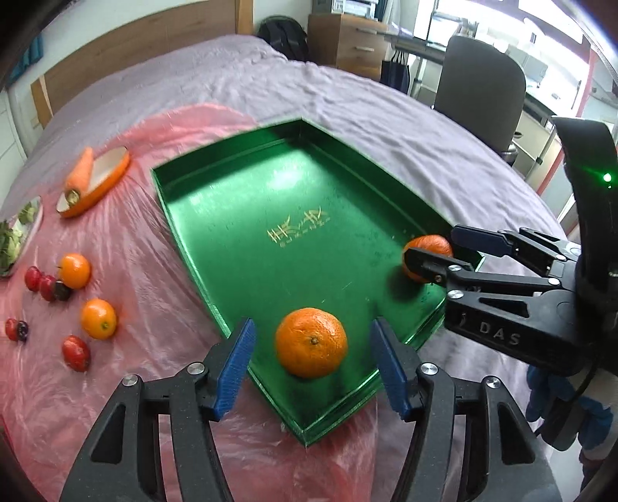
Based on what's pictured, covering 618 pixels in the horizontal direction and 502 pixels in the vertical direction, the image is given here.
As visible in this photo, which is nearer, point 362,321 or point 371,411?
point 371,411

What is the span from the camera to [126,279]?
0.174m

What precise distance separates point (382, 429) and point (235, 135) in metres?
0.337

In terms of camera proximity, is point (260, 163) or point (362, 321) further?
point (260, 163)

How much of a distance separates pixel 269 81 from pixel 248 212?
0.561 m

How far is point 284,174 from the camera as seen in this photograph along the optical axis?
0.268m

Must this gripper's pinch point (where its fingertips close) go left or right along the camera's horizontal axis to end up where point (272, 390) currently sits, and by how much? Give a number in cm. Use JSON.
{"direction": "left", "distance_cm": 2.5}

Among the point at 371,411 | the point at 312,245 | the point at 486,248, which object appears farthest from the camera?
the point at 312,245

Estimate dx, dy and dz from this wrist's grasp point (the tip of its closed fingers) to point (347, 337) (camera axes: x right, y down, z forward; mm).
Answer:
(28, 22, 38)

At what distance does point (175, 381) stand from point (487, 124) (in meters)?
1.151

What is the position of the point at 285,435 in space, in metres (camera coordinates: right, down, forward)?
(-0.016, 0.114, 0.125)

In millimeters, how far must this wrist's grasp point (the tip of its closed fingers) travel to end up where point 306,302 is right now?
51

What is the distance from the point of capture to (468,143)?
0.374 m

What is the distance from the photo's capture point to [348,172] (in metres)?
0.281

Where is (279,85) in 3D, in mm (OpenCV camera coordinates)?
(-81, -470, 506)

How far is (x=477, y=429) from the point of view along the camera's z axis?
4.9cm

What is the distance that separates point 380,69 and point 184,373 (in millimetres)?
2045

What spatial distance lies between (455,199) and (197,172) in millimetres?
333

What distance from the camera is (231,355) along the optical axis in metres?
0.086

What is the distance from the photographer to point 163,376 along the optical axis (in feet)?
0.444

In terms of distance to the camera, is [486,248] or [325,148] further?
[325,148]

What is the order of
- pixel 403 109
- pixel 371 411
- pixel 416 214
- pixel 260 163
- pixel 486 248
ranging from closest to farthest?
1. pixel 371 411
2. pixel 486 248
3. pixel 416 214
4. pixel 260 163
5. pixel 403 109

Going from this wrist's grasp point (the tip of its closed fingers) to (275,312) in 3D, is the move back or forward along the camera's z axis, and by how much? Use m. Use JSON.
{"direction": "forward", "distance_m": 0.045}

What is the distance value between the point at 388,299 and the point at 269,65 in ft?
3.261

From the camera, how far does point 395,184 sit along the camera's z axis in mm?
240

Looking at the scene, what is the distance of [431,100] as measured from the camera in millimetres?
1313

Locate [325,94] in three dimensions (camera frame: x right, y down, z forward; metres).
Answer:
(0.037, -0.388, 0.454)
